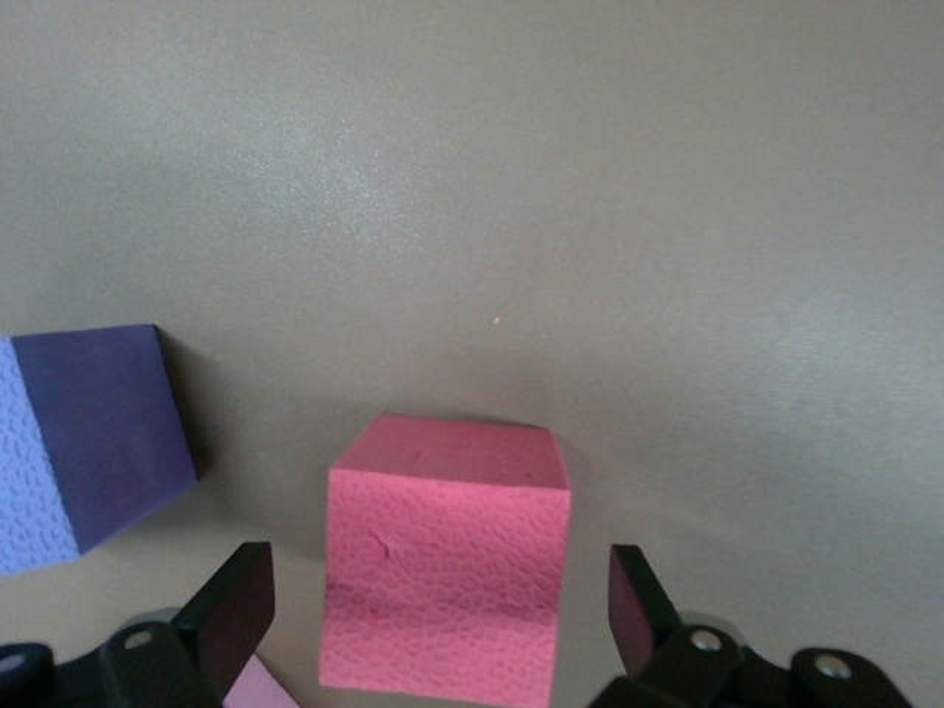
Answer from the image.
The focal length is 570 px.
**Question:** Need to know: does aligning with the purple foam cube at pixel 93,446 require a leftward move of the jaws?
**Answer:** Yes

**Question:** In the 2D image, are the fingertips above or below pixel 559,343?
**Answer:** Below

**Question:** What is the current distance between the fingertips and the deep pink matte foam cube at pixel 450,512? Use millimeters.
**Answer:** 34 millimeters

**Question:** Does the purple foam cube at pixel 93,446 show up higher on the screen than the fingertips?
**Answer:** Yes

